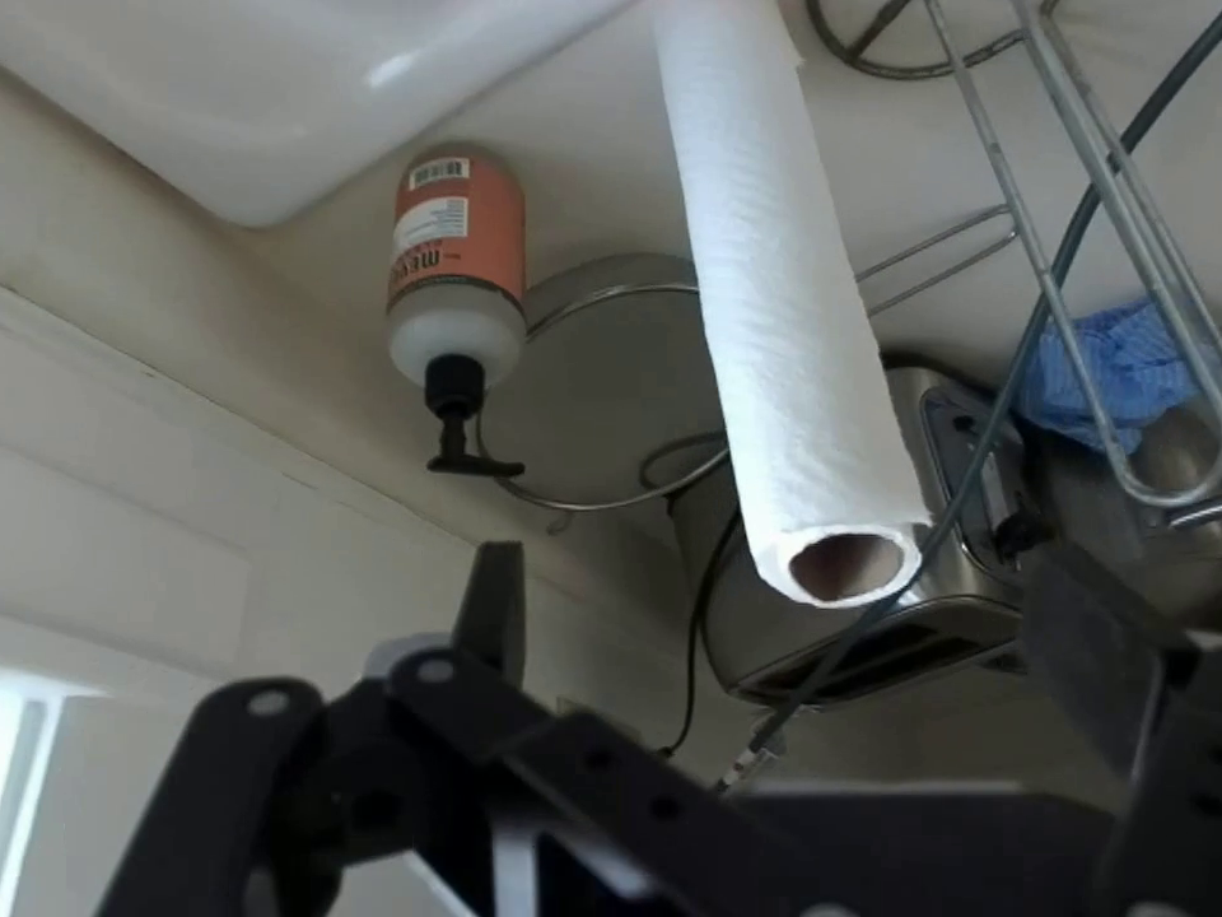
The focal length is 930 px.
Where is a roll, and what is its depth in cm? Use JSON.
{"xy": [830, 498], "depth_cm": 26.5}
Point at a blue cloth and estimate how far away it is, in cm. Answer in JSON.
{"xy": [1141, 373], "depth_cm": 59.4}
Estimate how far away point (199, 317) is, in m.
0.478
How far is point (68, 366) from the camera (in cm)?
43.3
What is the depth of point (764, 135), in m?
0.345
